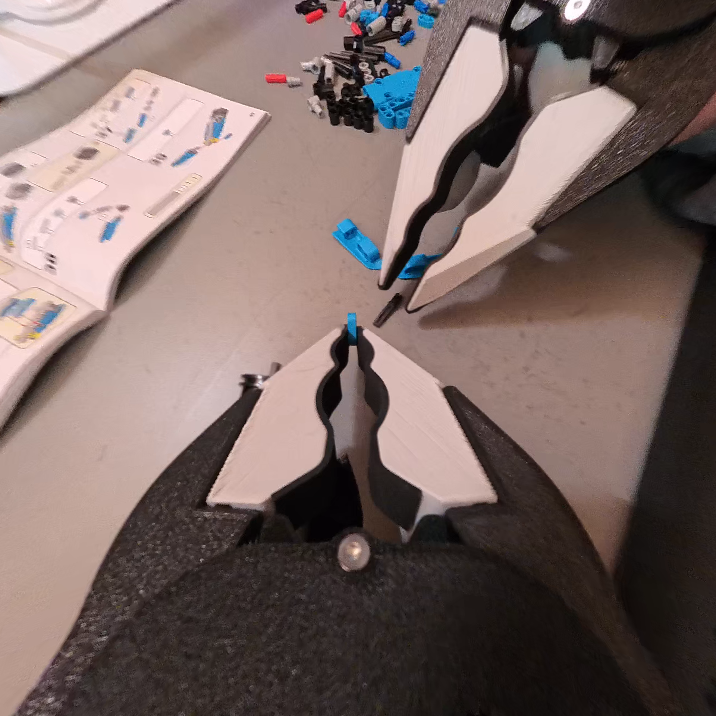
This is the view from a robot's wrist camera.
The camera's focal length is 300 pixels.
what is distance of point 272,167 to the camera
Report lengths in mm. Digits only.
213
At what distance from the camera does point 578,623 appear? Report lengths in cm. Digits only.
4.4
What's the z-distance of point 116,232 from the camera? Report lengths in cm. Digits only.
18.2
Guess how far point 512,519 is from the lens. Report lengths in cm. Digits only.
6.0
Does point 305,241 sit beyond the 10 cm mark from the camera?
yep
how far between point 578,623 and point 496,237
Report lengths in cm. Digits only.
11.9
